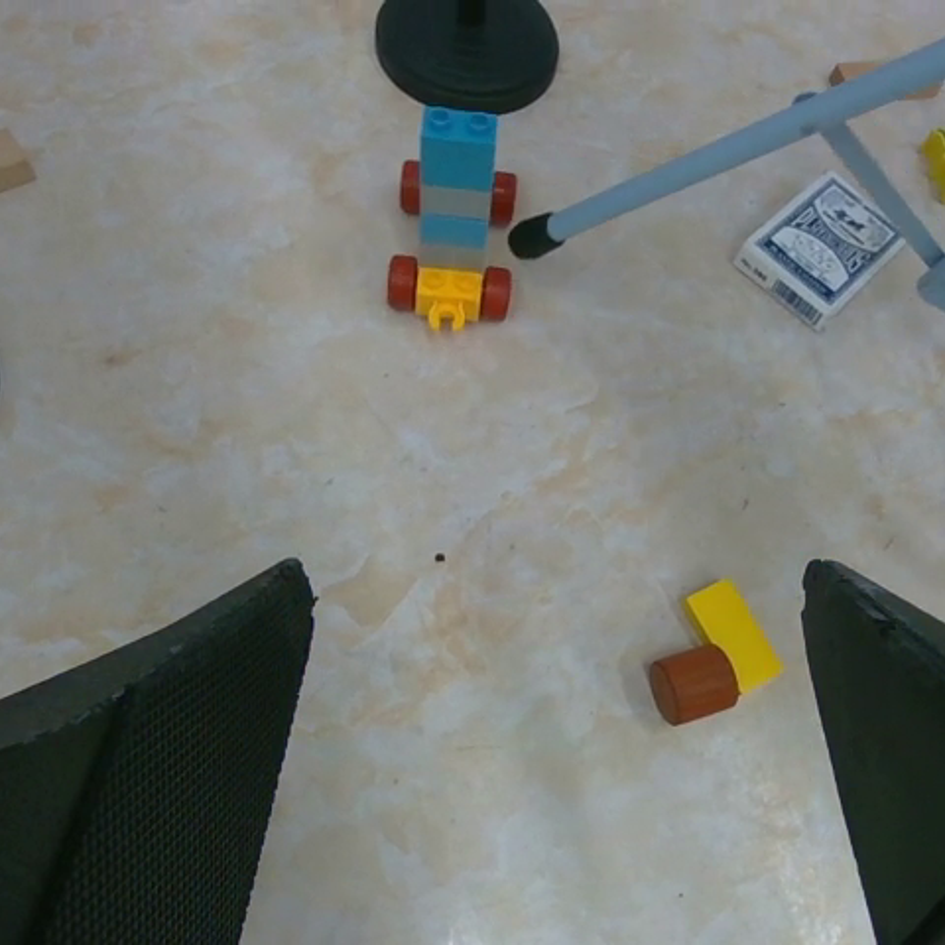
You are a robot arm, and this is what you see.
How far should I advance the hand so its fingertips are level with the brown cylinder (cm)? Answer: Around 8.7 centimeters
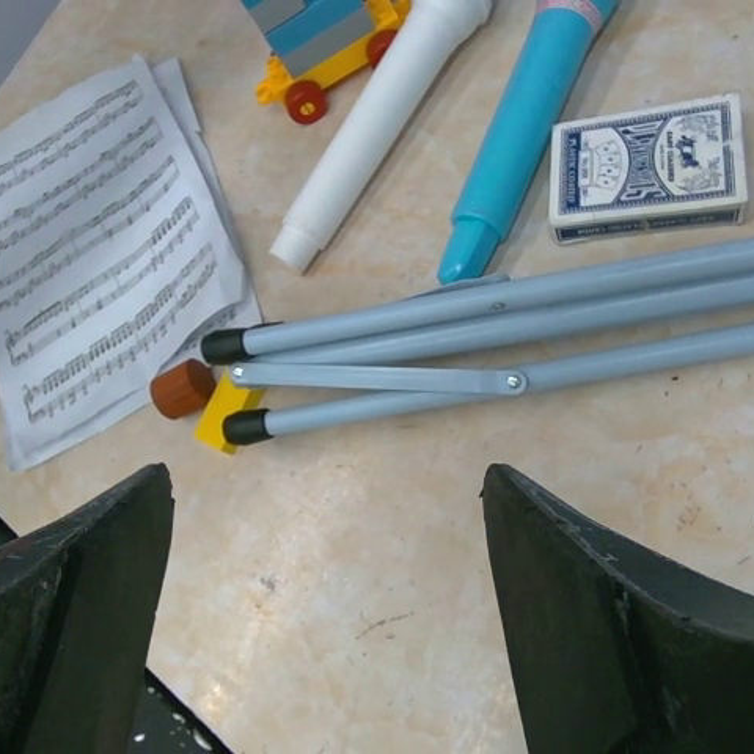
How far should I advance the hand so its fingertips are level with the sheet music at pixel (88, 220) (cm)? Answer: Around 35.2 centimeters
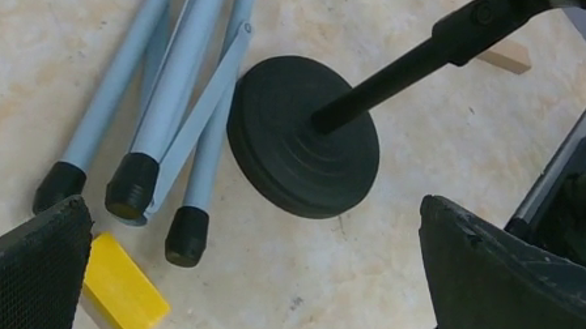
How far should I advance the hand so its fingertips are level with the yellow block at pixel (132, 306) (cm)? Answer: Around 2.9 centimeters
